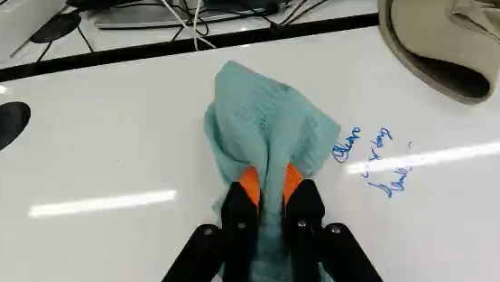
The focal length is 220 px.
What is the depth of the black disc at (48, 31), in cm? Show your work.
Physical size ≈ 8.8 cm
Endpoints: (31, 40), (79, 16)
Apparent size = √((79 - 31)² + (40 - 16)²) = 54 px
Depth = focal length · physical size / apparent size = 220 · 8.8 / 54 = 35.9 cm
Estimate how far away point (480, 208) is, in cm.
18.9
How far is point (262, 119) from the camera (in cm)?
16.3
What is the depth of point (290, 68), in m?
0.30
